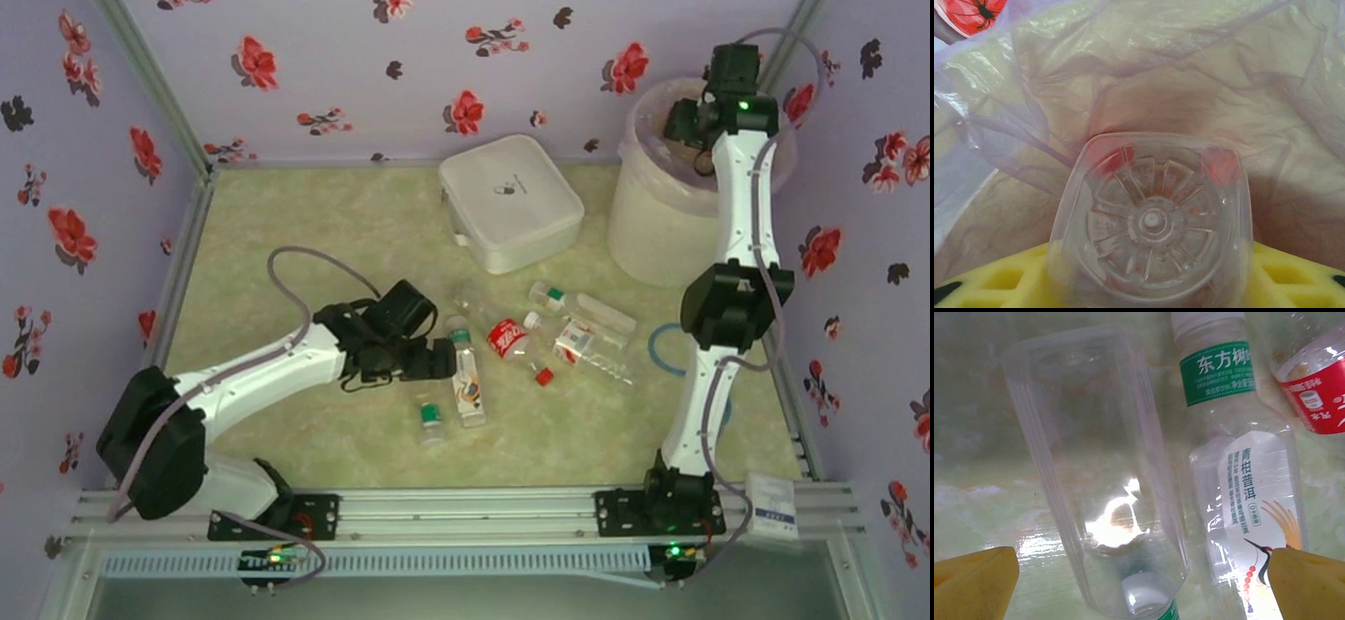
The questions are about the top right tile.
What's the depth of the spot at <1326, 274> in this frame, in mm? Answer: It's roughly 63 mm from the lens.
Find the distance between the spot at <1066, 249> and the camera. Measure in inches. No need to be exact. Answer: That's 3 in.
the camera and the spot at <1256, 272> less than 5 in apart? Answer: Yes.
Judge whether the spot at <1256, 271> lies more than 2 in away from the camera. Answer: Yes.
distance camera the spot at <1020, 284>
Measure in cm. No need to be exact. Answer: About 6 cm.
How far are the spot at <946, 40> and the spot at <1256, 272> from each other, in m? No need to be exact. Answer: Approximately 0.28 m.
